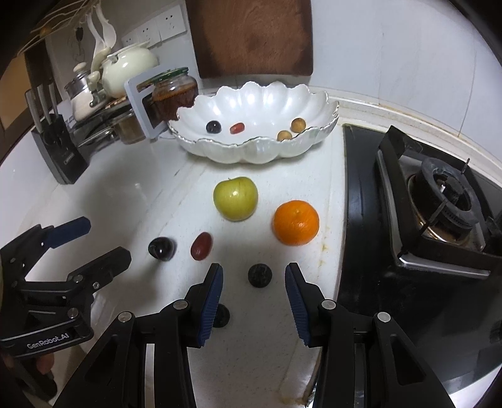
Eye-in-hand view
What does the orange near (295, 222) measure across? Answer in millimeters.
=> 44mm
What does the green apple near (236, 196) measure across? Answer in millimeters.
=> 46mm
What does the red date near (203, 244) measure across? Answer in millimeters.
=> 20mm
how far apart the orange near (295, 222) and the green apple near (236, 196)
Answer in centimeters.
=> 6.3cm
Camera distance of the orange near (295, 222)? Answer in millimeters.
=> 171mm
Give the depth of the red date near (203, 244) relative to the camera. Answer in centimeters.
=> 19.0cm
